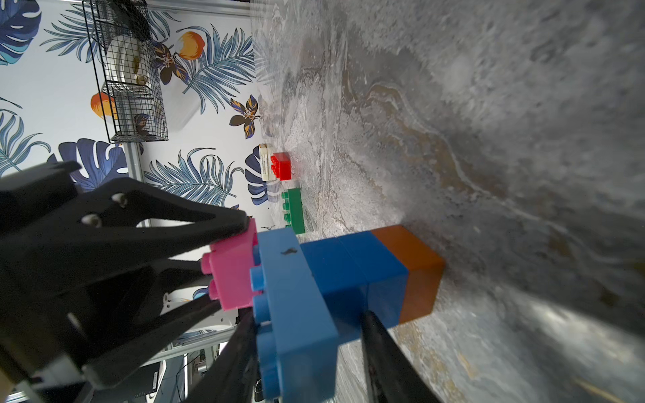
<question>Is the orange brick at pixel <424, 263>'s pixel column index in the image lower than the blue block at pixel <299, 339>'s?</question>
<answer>no</answer>
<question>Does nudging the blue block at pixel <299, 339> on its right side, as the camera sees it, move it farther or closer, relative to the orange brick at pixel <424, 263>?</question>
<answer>farther</answer>
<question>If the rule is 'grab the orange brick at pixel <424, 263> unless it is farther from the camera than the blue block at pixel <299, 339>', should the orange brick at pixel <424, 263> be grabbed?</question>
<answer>no</answer>
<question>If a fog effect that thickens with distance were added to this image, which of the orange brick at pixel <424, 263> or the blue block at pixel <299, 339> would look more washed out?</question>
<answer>the orange brick</answer>
